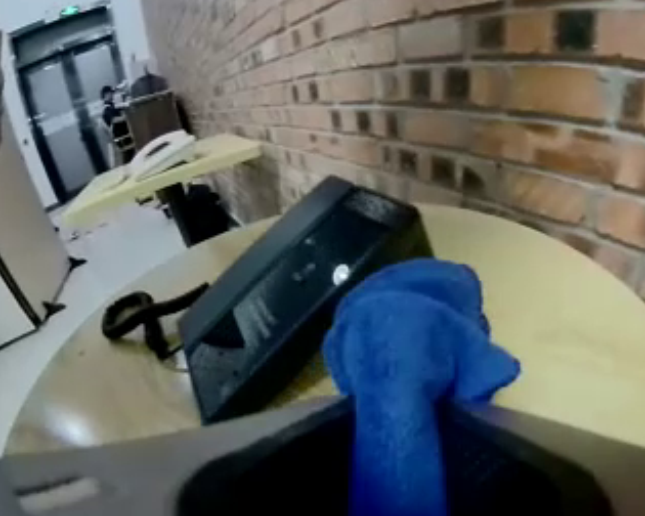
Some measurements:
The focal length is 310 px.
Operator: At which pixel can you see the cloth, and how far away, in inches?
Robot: (408,328), 4.0 inches
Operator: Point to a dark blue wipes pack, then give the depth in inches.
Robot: I can't find the dark blue wipes pack in this picture.
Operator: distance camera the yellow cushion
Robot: I can't spot any yellow cushion.
